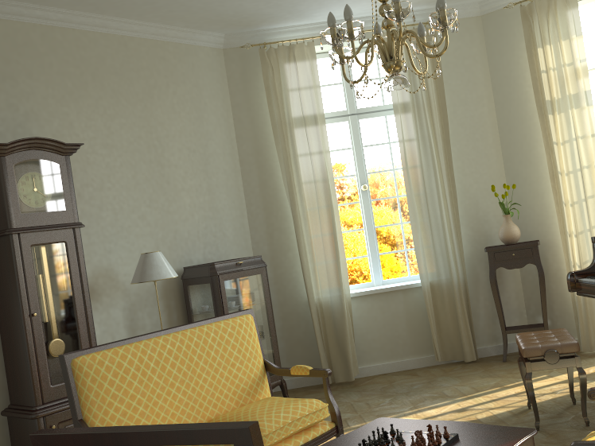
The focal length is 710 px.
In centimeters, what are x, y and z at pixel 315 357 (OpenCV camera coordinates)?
(18, 136, 711)

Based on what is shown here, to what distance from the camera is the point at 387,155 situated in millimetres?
7509

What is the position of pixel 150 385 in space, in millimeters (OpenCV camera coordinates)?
(-785, 870, 3806)

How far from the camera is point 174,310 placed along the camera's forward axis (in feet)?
20.8

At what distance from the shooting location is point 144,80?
21.0 feet

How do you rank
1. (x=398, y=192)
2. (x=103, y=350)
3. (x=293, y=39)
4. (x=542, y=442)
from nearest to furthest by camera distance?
(x=103, y=350), (x=542, y=442), (x=293, y=39), (x=398, y=192)

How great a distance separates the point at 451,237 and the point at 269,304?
1.97 metres

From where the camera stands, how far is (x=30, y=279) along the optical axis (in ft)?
16.1

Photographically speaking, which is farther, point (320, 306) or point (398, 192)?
point (398, 192)

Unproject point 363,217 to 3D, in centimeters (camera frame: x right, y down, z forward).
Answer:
(70, -6, 746)

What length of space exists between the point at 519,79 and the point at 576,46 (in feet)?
2.24

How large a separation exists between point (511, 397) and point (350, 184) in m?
2.90

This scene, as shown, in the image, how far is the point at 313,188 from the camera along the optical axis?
6986 millimetres

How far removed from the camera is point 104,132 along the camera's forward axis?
6.04 metres

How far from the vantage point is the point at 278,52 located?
702 centimetres

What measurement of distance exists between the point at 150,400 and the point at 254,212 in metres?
3.52

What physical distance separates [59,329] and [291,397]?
8.26 ft

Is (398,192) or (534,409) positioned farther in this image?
(398,192)

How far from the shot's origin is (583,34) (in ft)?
22.6

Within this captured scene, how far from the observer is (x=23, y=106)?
555cm

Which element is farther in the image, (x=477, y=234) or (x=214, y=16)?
(x=477, y=234)

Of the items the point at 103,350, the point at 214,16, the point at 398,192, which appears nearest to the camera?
the point at 103,350

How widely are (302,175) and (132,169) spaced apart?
1.69m
